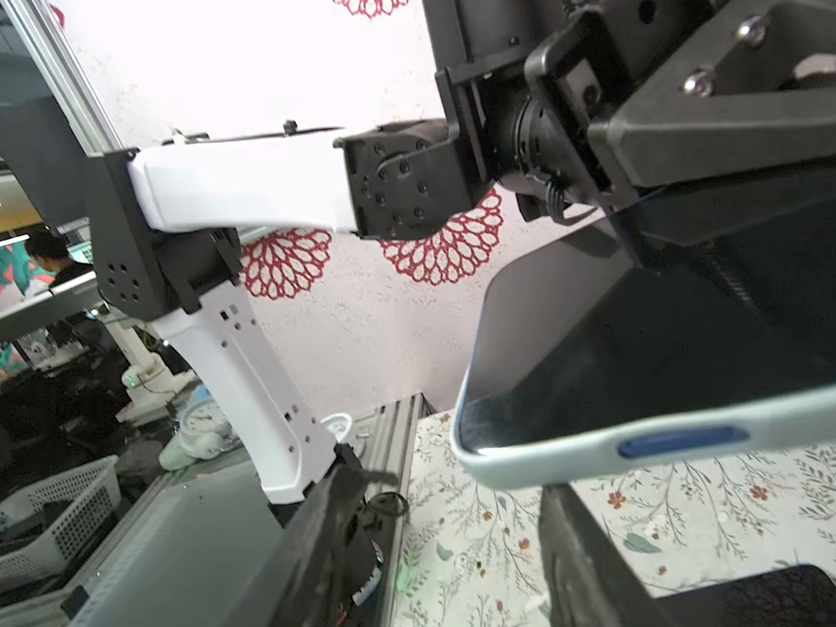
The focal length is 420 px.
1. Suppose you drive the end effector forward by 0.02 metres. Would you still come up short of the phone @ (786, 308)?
no
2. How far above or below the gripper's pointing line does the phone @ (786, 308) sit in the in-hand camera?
up: 0.043 metres
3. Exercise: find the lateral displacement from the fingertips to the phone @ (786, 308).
right: 0.067 metres
